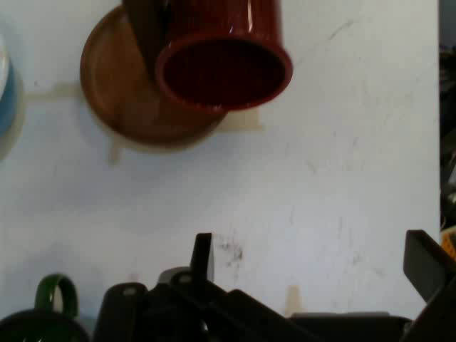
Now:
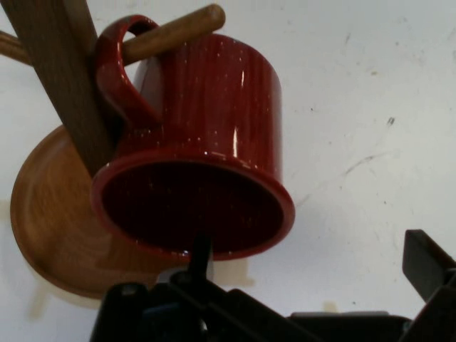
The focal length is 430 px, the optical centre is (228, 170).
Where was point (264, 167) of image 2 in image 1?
[271, 35]
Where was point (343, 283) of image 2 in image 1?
[328, 120]
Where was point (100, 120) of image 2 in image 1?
[153, 14]
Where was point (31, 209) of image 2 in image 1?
[97, 86]
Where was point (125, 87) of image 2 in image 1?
out of view
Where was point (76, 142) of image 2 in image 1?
[135, 31]
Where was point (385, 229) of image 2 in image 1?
[359, 78]
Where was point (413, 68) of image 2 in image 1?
out of view
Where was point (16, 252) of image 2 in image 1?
[91, 119]
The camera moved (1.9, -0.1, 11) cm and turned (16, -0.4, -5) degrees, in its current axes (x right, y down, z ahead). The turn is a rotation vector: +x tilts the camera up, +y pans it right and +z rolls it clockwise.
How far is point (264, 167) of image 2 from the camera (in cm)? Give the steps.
Same point in image 1: (271, 35)
Lens distortion: small
Corrected for the turn = (271, 35) rotated by (-16, 0.4, 5) degrees = (278, 163)
Parallax in x = 278 - 264 = 14 px
Pixels from centre = 278 - 228 = 50 px
Depth = (focal length × move right - pixels from centre × move ahead) / parallax = (430 × 1.9 - 50 × 11) / 14 = (817 - 550) / 14 = 267 / 14 = 19.1 cm
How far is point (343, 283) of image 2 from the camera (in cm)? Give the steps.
Same point in image 1: (328, 120)
Lens distortion: small
Corrected for the turn = (328, 120) rotated by (-16, 0.4, 5) degrees = (331, 250)
Parallax in y = 250 - 283 = -33 px
Pixels from centre = 250 - 170 = 80 px
Depth = (focal length × move down - pixels from centre × move ahead) / parallax = (430 × (-0.1) - 80 × 11) / (-33) = (-43 - 880) / (-33) = -923 / (-33) = 28.0 cm
